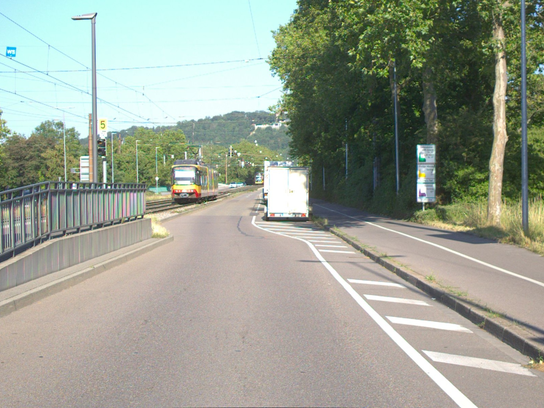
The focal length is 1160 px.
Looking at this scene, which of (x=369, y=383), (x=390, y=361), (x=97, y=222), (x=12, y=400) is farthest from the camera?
(x=97, y=222)

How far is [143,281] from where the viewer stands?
1900cm

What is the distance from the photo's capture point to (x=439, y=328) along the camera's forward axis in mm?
13155

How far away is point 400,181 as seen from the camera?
59329mm

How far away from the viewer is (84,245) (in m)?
20.9

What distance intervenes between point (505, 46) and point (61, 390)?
28.6 m

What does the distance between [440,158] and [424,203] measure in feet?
12.2

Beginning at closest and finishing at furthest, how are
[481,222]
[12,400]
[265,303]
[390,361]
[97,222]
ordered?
[12,400], [390,361], [265,303], [97,222], [481,222]

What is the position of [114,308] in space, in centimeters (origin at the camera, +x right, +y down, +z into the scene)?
(-200, 132, 1476)

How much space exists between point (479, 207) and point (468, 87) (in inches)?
358

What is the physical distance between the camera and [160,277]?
1994 centimetres

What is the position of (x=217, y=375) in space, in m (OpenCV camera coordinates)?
(-0.45, 1.41, 9.62)

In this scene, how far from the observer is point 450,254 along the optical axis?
25.5m

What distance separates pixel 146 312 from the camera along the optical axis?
14349mm

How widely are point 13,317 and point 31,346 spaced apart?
253 centimetres

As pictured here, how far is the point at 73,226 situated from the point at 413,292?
634 centimetres

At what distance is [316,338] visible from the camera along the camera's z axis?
12.1 metres

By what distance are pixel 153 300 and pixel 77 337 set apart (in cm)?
409

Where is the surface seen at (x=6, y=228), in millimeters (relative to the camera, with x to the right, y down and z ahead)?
(-3618, 329, 15838)

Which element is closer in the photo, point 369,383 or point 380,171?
point 369,383

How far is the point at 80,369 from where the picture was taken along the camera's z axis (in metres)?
9.88

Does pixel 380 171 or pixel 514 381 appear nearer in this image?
pixel 514 381

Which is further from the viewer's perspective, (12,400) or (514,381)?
(514,381)
